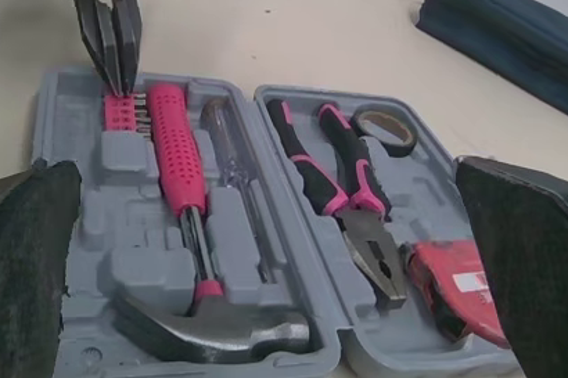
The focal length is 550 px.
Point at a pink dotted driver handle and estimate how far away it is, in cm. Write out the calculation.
Position in the image: (180, 169)
Endpoints: (156, 153), (196, 146)
Size in the image = √((196 - 156)² + (153 - 146)²) = 41 px
True size ≈ 2.1 cm
Distance from the camera = focal length × true size / size in the image = 550 × 2.1 / 41 = 28.2 cm
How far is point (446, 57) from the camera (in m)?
0.542
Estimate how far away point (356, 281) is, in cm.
23.5
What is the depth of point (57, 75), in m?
0.304
